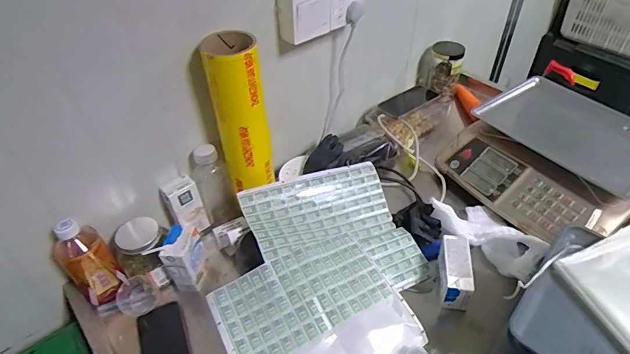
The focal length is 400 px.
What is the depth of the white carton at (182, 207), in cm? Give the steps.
Edges: (174, 178), (200, 232)
True span ≈ 11.5 cm
Span in the image = sqrt((200 - 174)^2 + (232 - 178)^2) = 60 px
Depth = focal length * true span / span in the image = 400 * 11.5 / 60 = 76.7 cm
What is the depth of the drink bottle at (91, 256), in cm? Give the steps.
Edges: (57, 223), (115, 298)
True span ≈ 15.7 cm
Span in the image = sqrt((115 - 57)^2 + (298 - 223)^2) = 95 px
Depth = focal length * true span / span in the image = 400 * 15.7 / 95 = 66.1 cm
